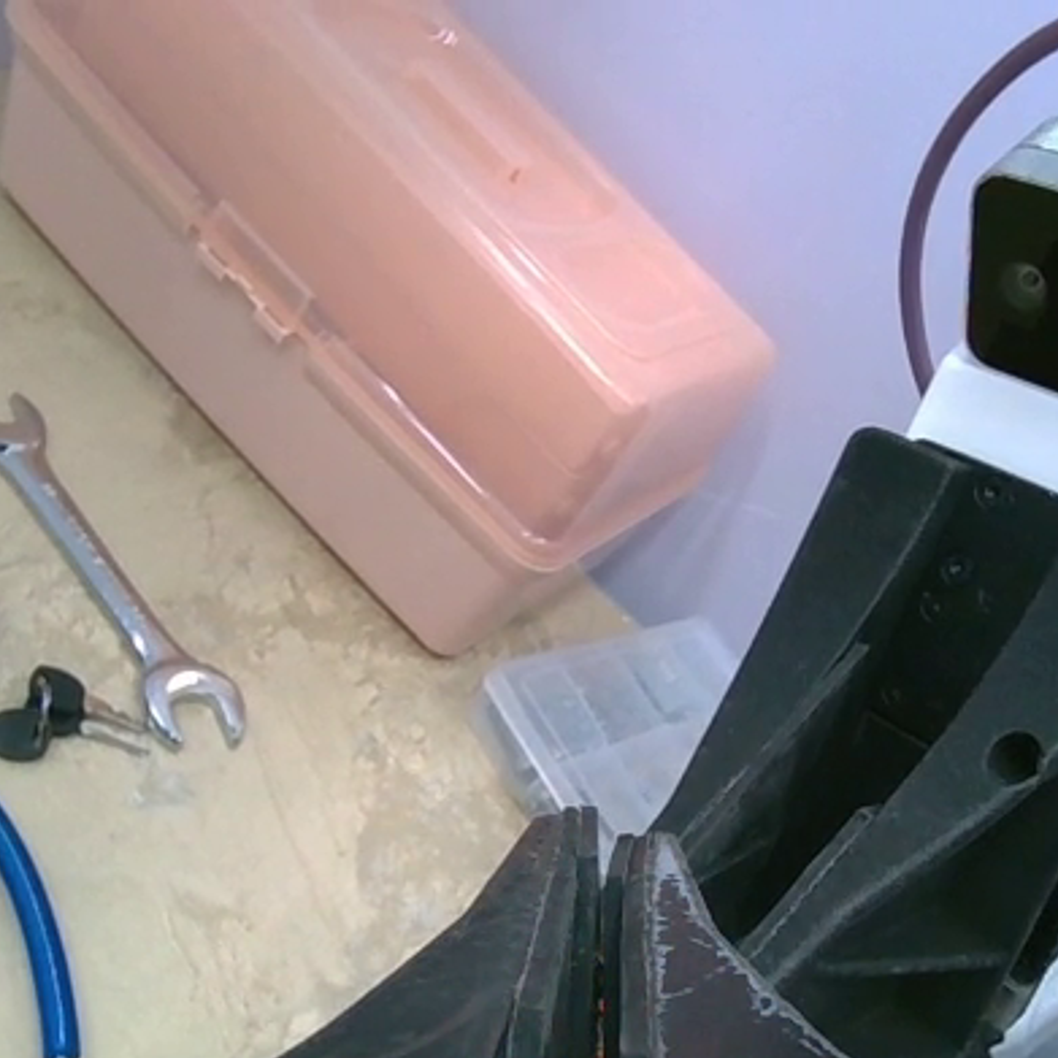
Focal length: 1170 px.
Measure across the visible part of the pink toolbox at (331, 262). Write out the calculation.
Physical size ≈ 26.4 cm
Edge pixels: (191, 397), (519, 83)
Apparent size = √((519 − 191)² + (397 − 83)²) = 454 px
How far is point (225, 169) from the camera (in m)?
0.583
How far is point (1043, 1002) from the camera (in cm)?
49.8
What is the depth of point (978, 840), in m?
0.195
